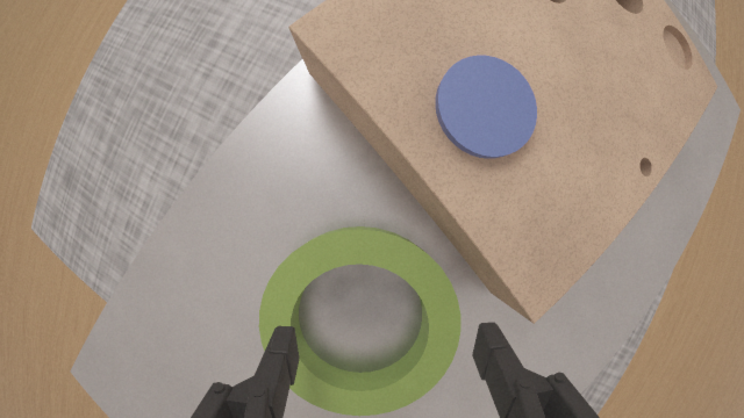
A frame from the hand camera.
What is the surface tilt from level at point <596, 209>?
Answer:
Approx. 0 degrees
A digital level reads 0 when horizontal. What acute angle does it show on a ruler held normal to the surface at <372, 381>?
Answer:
Approx. 0 degrees
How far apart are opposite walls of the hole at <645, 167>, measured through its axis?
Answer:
Approx. 0.01 meters
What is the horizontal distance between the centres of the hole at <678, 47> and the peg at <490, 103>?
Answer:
Approx. 0.16 meters
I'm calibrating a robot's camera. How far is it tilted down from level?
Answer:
Approx. 89 degrees
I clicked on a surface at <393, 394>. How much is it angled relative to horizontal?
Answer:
Approx. 0 degrees
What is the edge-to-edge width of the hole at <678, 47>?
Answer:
Approx. 0.03 meters
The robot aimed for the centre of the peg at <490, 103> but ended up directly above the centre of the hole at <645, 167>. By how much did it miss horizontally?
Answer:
Approx. 0.10 meters
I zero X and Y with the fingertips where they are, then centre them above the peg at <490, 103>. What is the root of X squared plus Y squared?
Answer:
Approx. 0.11 meters
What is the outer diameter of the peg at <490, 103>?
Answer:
Approx. 0.05 meters
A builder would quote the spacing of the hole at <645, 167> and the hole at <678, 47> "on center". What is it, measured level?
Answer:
Approx. 0.10 meters
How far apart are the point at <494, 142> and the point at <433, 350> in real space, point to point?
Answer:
Approx. 0.12 meters
